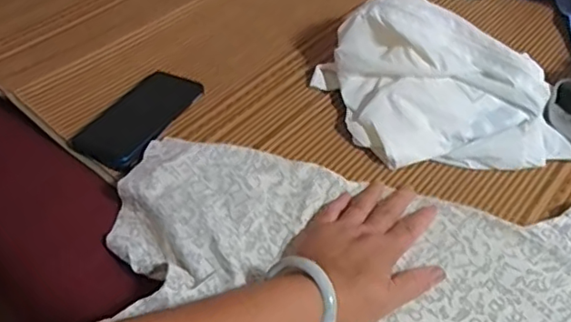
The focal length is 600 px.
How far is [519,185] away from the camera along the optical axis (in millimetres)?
638

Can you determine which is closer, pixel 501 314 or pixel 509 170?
pixel 501 314

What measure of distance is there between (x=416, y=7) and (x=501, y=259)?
11.78 inches

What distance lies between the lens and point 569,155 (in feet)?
2.151

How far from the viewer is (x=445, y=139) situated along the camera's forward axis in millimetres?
655

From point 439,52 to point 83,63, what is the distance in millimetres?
451

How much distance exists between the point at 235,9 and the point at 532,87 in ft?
1.414

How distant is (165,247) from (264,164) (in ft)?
0.454

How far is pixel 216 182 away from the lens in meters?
0.629

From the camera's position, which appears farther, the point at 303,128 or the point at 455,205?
the point at 303,128

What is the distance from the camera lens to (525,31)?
83.8cm

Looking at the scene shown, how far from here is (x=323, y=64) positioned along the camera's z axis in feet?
2.509

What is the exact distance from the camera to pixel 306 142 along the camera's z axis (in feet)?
2.262

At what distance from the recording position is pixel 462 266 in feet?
1.868

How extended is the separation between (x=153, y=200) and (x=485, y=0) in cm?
60.3

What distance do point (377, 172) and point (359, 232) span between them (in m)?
0.108

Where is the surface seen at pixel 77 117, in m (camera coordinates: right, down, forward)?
(-0.250, -0.053, 0.711)

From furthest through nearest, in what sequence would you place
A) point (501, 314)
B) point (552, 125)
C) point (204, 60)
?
1. point (204, 60)
2. point (552, 125)
3. point (501, 314)

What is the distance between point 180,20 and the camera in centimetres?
84.6

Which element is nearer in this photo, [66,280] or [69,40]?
[66,280]

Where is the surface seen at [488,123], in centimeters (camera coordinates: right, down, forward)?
(22.1, -4.3, 66.1)

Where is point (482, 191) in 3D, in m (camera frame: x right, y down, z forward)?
(0.204, 0.029, 0.638)

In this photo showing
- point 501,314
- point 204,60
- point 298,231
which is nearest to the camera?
point 501,314
